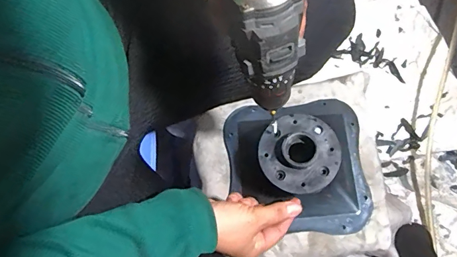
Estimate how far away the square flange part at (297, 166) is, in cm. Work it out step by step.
Edge pixels: (228, 190), (370, 189)
True size ≈ 18.2 cm
Size in pixels = √((370 − 228)² + (190 − 189)²) = 142 px
Focal length ≈ 390 px
Distance = focal length × true size ÷ size in pixels = 390 × 18.2 ÷ 142 = 50.0 cm
